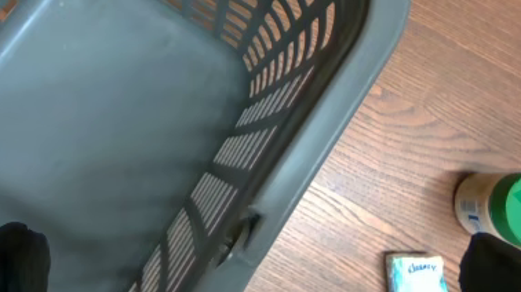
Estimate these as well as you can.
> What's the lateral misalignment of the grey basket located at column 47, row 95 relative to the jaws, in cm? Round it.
19 centimeters left
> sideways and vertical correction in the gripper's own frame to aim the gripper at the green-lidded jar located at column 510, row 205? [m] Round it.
0.22 meters right, then 0.18 meters down
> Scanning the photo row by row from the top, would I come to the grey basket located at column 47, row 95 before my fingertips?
Yes
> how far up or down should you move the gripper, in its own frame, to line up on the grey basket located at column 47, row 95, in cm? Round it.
11 centimeters down
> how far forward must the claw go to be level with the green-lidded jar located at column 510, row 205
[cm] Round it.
About 23 centimeters
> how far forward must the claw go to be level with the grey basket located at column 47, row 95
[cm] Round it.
About 30 centimeters
